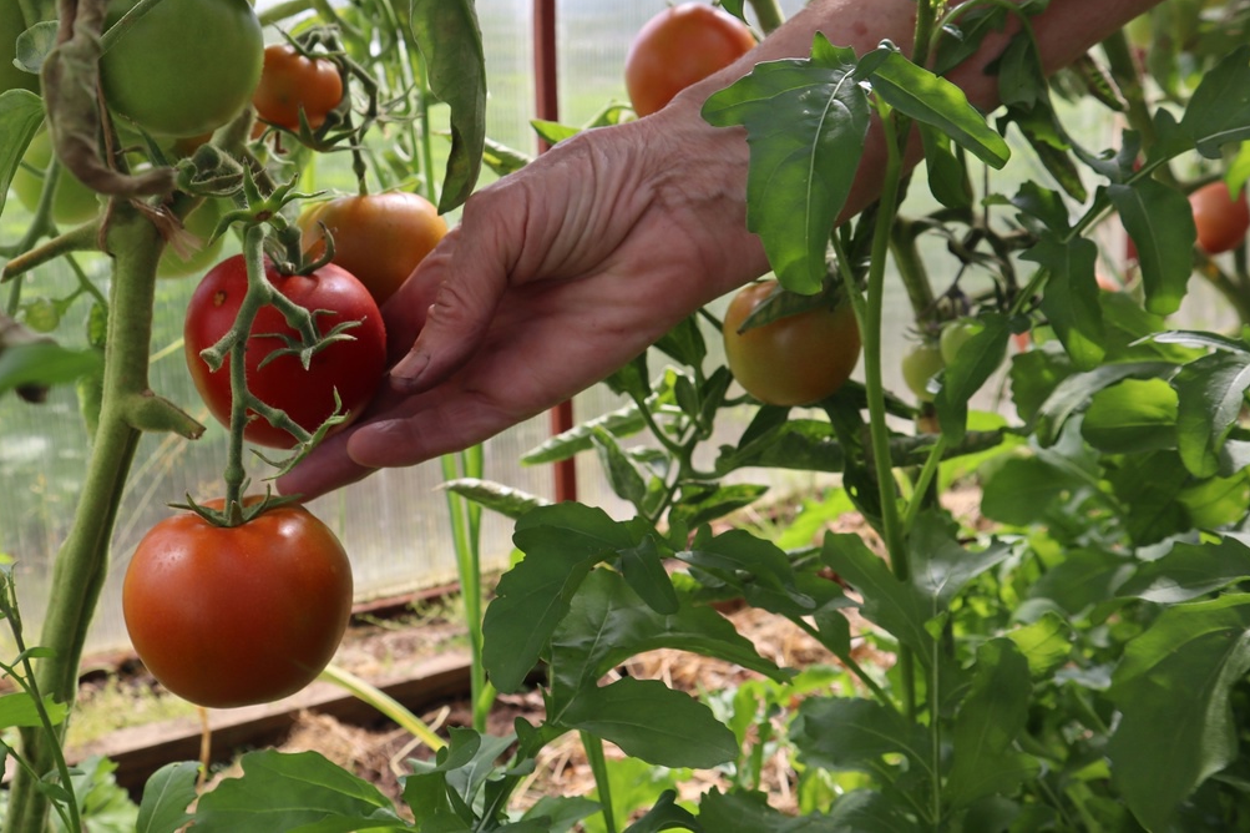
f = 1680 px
Query: Does the red tomato at (237, 605) fall at a range of less than 10 inches from the camera?
Result: no
Query: Is the brown pole or the spot at pixel (1134, 333) the nearer one?
Result: the spot at pixel (1134, 333)
Query: If you measured from the camera, would the spot at pixel (798, 99) or the spot at pixel (1113, 178) be closer?
Result: the spot at pixel (798, 99)
